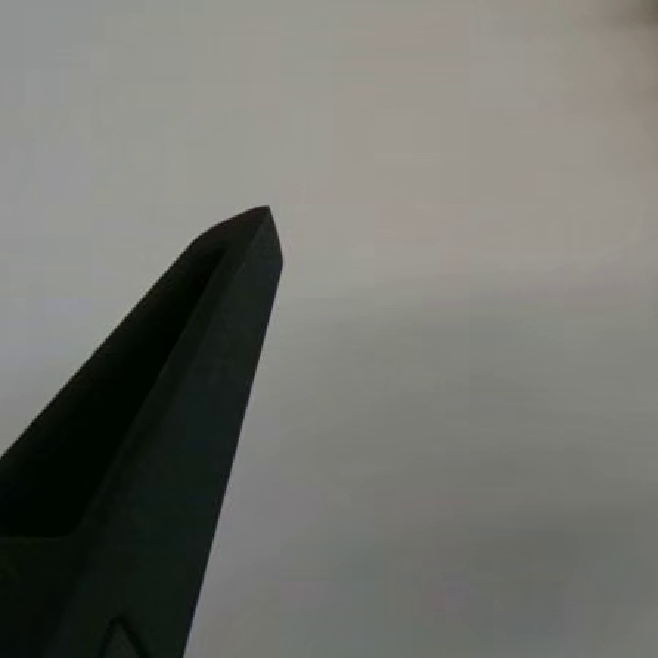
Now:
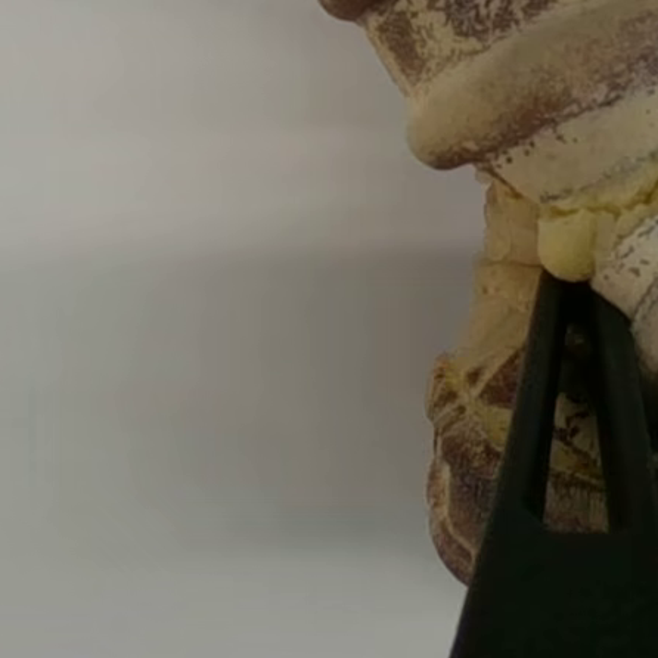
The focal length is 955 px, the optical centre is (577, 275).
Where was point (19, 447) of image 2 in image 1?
[491, 230]
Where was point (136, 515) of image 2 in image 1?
[575, 280]
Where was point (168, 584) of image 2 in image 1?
[601, 342]
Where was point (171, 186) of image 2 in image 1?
[588, 20]
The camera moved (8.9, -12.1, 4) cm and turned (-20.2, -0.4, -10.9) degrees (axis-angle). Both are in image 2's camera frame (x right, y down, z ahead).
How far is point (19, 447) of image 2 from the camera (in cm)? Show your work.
Same point in image 1: (491, 230)
Lens distortion: small
Corrected for the turn = (491, 230) rotated by (20.2, 0.4, 10.9) degrees = (536, -143)
Parallax in y = -143 - 447 = -590 px
Pixels from centre = -143 - 275 = -418 px
Depth = (focal length * move down - pixels from centre * move ahead) / parallax = (955 * (-12.1) - (-418) * 4) / (-590) = (-11555.5 - (-1672)) / (-590) = -9883.5 / (-590) = 16.8 cm
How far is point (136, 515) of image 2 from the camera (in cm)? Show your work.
Same point in image 1: (575, 280)
Lens distortion: small
Corrected for the turn = (575, 280) rotated by (20.2, 0.4, 10.9) degrees = (614, -68)
Parallax in y = -68 - 515 = -583 px
Pixels from centre = -68 - 275 = -343 px
Depth = (focal length * move down - pixels from centre * move ahead) / parallax = (955 * (-12.1) - (-343) * 4) / (-583) = (-11555.5 - (-1372)) / (-583) = -10183.5 / (-583) = 17.5 cm
